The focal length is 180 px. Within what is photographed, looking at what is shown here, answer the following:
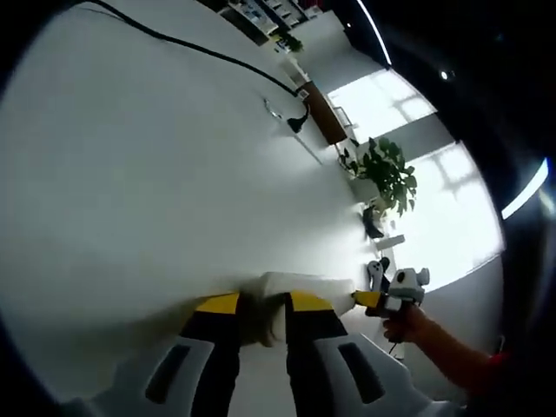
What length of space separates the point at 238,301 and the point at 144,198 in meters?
0.09

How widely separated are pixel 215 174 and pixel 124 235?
0.09 metres

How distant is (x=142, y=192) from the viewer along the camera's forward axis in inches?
3.70

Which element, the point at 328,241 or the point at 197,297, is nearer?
the point at 197,297

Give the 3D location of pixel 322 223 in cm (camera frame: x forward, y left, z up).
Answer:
(32.3, -9.3, -2.5)

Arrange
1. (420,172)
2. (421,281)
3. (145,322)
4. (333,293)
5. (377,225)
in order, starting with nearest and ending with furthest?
1. (145,322)
2. (333,293)
3. (421,281)
4. (377,225)
5. (420,172)

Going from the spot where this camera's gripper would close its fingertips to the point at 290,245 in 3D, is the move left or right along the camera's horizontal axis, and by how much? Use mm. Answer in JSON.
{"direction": "right", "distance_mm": 25}

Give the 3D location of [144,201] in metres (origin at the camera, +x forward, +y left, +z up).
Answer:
(0.094, 0.078, 0.005)

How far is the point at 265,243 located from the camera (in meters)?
0.18

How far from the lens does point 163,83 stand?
0.12 metres

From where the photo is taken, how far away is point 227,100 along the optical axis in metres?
0.21

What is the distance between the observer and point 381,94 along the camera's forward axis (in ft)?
8.97

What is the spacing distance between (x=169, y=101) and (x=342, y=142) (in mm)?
806

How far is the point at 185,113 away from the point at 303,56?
563.9 centimetres

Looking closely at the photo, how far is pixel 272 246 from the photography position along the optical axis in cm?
18.3

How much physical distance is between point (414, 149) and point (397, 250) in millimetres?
1550

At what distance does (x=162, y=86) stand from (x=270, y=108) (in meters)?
0.24

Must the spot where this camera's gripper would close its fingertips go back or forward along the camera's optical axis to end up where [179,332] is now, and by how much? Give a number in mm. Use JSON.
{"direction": "back", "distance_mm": 44}

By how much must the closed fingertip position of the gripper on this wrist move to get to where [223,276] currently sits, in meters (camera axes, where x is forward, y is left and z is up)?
(0.000, 0.032, 0.002)

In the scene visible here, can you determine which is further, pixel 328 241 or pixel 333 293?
pixel 328 241

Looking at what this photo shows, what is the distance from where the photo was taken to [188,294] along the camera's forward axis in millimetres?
97

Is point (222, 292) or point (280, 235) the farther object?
point (280, 235)

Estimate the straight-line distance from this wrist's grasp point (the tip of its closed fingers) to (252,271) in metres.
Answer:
0.03

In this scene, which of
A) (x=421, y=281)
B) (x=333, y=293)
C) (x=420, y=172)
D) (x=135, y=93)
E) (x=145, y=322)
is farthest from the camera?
(x=420, y=172)

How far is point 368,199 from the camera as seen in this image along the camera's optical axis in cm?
84.0

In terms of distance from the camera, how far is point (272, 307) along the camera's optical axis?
4.54 inches

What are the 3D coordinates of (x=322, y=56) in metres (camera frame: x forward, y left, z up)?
(3.747, -1.488, 4.438)
